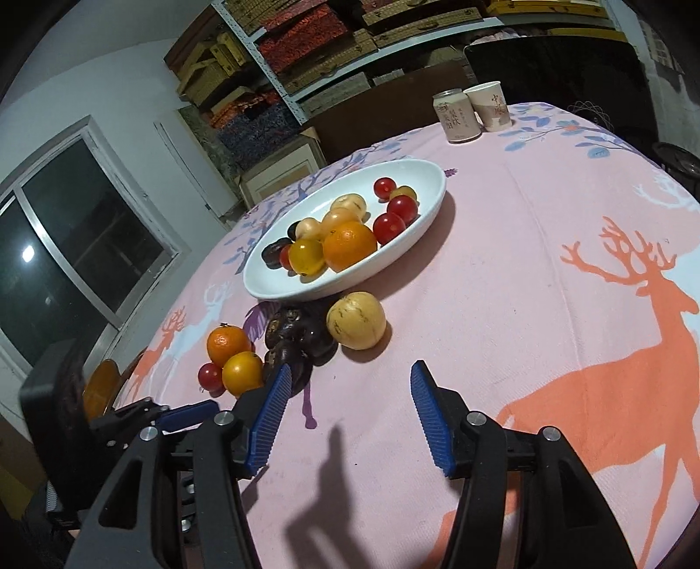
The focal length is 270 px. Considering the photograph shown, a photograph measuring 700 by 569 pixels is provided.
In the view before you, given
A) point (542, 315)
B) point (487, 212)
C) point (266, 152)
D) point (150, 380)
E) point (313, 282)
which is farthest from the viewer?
point (266, 152)

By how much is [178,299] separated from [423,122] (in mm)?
1234

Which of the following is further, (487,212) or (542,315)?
(487,212)

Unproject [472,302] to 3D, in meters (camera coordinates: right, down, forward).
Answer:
(0.079, 0.002, 0.165)

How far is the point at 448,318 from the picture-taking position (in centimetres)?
16.7

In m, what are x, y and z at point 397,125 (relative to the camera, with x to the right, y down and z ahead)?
(0.222, -0.839, 1.099)

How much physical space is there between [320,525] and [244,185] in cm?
179.0

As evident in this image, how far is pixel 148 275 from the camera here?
1.174 meters

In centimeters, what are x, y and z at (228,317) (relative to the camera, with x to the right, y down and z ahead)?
(-16.5, 2.5, 33.2)

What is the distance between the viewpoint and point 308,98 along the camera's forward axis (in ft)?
3.750

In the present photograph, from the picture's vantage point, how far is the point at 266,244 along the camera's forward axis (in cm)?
35.7

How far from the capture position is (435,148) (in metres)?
0.400

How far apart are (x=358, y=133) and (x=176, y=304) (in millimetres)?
1167

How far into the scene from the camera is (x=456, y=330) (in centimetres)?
15.8

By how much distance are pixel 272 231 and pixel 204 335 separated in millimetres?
178

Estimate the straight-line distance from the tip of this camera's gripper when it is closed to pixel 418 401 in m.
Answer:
0.037

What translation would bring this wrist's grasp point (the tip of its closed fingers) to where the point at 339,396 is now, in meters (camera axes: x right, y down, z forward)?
(-0.009, 0.028, 0.040)

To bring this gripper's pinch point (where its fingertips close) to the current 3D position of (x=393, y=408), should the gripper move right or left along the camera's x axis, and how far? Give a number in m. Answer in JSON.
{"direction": "right", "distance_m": 0.023}

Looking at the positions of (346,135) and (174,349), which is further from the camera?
(346,135)

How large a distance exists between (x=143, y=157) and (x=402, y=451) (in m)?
1.755

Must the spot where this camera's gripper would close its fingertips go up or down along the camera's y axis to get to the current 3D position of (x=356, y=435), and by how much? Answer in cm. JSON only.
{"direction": "down", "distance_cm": 4.3}

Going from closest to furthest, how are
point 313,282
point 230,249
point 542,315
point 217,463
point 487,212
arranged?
point 217,463
point 542,315
point 487,212
point 313,282
point 230,249

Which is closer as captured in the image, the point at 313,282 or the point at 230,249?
the point at 313,282

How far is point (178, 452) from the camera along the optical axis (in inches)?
2.43

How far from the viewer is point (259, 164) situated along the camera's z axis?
141.7 centimetres

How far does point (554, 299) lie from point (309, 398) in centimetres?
17.5

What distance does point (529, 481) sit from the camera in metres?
0.055
